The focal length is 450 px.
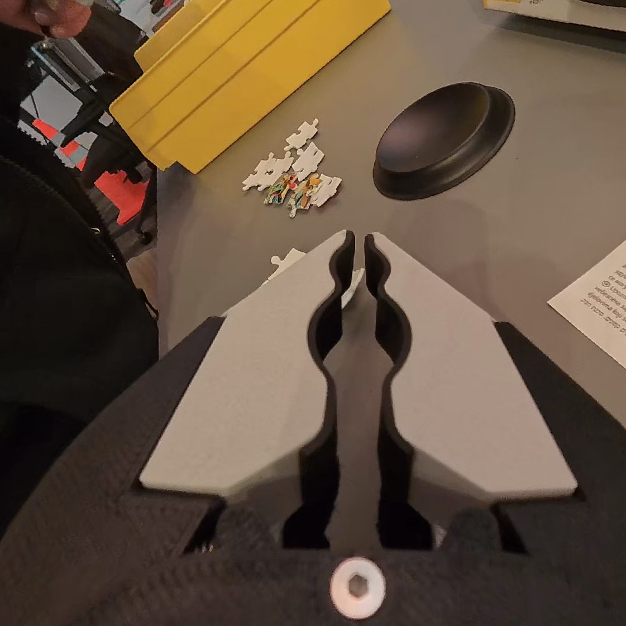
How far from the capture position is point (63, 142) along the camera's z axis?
235.9cm

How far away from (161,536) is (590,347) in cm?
14.4

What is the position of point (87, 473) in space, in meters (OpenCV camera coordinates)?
(-0.032, 0.022, 0.071)

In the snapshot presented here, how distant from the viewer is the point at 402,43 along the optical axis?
36.2 centimetres

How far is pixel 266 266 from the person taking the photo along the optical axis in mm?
306

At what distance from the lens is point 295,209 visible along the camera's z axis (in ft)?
1.041

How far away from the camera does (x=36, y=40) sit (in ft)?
1.487

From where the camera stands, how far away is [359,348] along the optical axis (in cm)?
21.4

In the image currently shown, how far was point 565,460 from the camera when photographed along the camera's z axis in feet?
0.217

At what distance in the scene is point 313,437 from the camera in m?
0.073

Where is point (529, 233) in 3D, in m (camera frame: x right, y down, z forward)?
(0.096, -0.036, 0.186)

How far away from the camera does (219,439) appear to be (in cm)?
7.4

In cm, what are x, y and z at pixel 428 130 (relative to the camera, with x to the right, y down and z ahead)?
(7.0, -10.9, 25.0)
